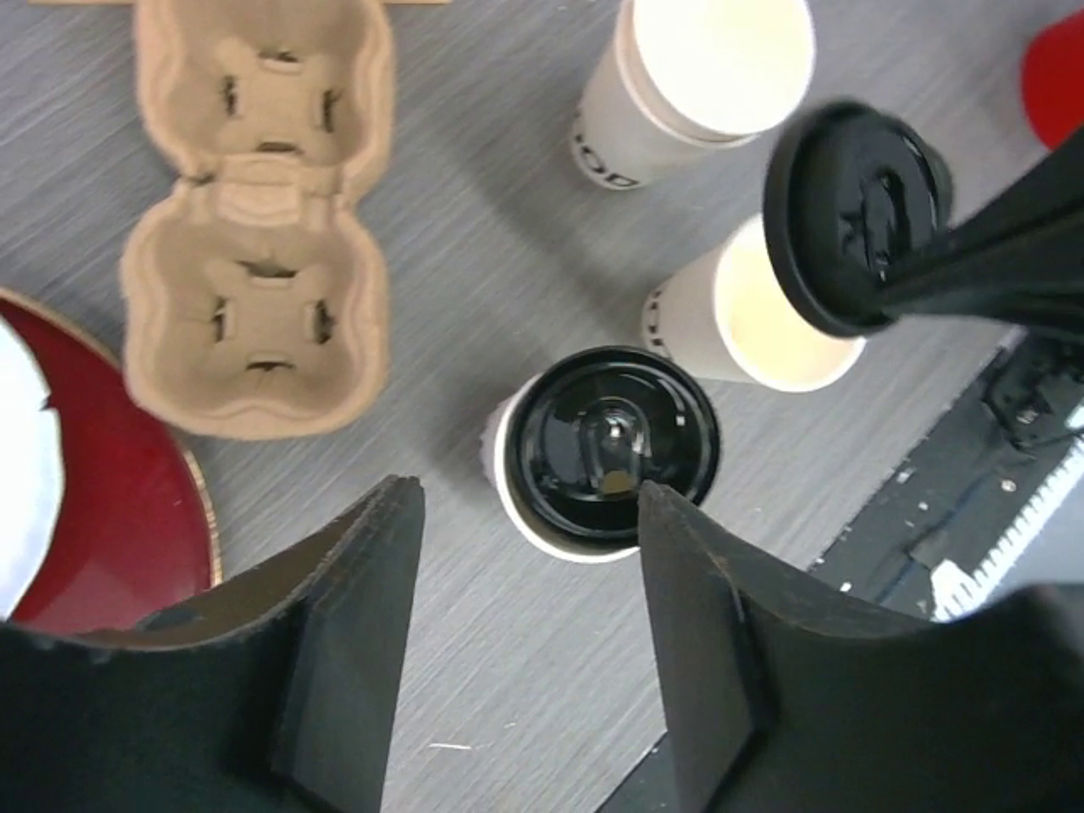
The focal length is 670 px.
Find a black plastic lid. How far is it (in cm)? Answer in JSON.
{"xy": [856, 190], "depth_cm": 23.2}
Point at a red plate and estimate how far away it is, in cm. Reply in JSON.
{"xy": [132, 551], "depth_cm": 33.1}
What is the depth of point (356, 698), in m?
0.097
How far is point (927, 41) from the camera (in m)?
0.476
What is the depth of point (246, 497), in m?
0.352
